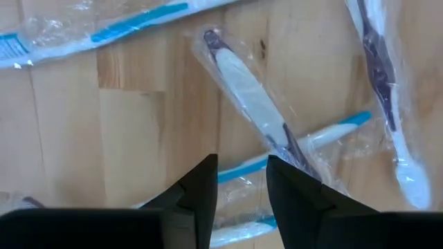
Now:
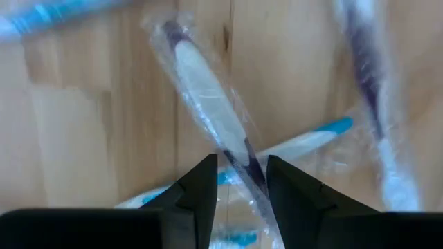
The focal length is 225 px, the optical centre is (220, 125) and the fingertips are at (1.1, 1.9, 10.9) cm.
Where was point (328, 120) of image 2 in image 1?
[349, 114]
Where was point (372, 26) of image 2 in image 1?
[384, 36]
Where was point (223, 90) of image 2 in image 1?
[262, 89]
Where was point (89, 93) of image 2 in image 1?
[147, 94]
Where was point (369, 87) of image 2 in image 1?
[383, 86]
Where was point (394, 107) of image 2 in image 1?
[404, 104]
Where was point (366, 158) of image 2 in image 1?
[382, 146]
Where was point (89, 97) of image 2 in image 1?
[147, 98]
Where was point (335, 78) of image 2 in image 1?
[354, 79]
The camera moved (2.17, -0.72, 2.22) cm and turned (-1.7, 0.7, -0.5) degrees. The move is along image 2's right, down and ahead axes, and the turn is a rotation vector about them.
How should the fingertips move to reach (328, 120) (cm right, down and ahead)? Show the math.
Same point in image 1: (349, 114)
Lens distortion: small
Corrected for the turn = (349, 114) rotated by (1.7, -0.7, 0.5) degrees = (346, 109)
Parallax in x = 346 - 328 = 18 px
Pixels from centre = 346 - 220 = 126 px
Depth = (focal length * move right - pixels from centre * move ahead) / parallax = (225 * 2.17 - 126 * 2.22) / 18 = (488.25 - 279.72) / 18 = 208.53 / 18 = 11.6 cm
Right of the camera = (x - centre x) * depth / focal length = (328 - 220) * 11.6 / 225 = 5.6 cm
Down from the camera = (y - centre y) * depth / focal length = (120 - 125) * 11.6 / 225 = -0.3 cm
Offset = (right, down, depth) - fingertips = (5.6, -0.3, 11.6) - (1.1, 1.9, 10.9) = (4.5, -2.2, 0.7) cm
Between the fingers? maybe
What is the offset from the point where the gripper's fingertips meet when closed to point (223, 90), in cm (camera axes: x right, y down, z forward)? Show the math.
Same point in image 1: (262, 89)
Lens distortion: small
Corrected for the turn = (262, 89) rotated by (1.7, -0.7, 0.5) degrees = (260, 83)
Parallax in x = 260 - 223 = 37 px
Pixels from centre = 260 - 220 = 40 px
Depth = (focal length * move right - pixels from centre * move ahead) / parallax = (225 * 2.17 - 40 * 2.22) / 37 = (488.25 - 88.8) / 37 = 399.45 / 37 = 10.8 cm
Right of the camera = (x - centre x) * depth / focal length = (223 - 220) * 10.8 / 225 = 0.1 cm
Down from the camera = (y - centre y) * depth / focal length = (90 - 125) * 10.8 / 225 = -1.7 cm
Offset = (right, down, depth) - fingertips = (0.1, -1.7, 10.8) - (1.1, 1.9, 10.9) = (-1.0, -3.6, -0.1) cm
Between the fingers? no
